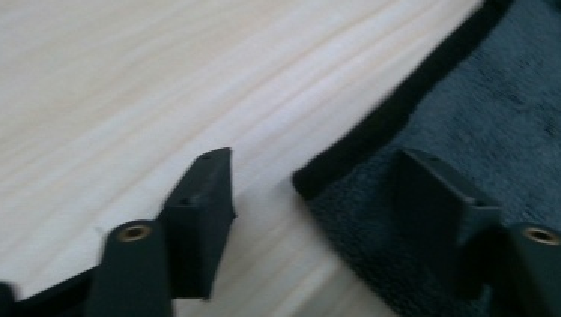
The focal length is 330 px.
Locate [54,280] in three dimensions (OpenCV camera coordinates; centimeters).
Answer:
(-6.9, 3.7, 10.1)

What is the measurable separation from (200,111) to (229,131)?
0.050ft

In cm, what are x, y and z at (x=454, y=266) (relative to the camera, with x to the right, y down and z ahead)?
(3.7, 2.3, 6.8)

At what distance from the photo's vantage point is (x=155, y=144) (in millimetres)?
123

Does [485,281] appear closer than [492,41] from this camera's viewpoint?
Yes

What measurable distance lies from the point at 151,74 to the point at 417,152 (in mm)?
111

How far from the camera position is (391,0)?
163 mm

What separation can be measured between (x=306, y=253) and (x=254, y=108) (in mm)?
60

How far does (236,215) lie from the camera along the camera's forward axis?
0.364ft

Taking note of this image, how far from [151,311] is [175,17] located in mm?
143

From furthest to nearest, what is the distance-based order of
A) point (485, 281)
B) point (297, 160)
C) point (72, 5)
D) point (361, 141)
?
point (72, 5) > point (297, 160) > point (361, 141) > point (485, 281)

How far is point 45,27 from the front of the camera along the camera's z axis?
0.496ft

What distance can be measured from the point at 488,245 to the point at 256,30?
0.418 ft

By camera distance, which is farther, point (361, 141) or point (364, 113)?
point (364, 113)

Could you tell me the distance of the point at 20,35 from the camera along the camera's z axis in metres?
0.149

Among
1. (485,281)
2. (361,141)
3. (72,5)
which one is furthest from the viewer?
(72,5)

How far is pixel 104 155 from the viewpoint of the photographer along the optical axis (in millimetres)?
121

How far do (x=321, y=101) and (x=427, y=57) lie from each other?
5.4 centimetres

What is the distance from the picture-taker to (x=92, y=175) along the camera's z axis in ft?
0.384

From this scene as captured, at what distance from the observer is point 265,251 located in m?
0.106

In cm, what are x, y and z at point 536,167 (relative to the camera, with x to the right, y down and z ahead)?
(7.8, 0.3, 9.8)

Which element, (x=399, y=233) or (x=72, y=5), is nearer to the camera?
(x=399, y=233)

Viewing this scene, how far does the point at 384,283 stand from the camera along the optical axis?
8.2 centimetres
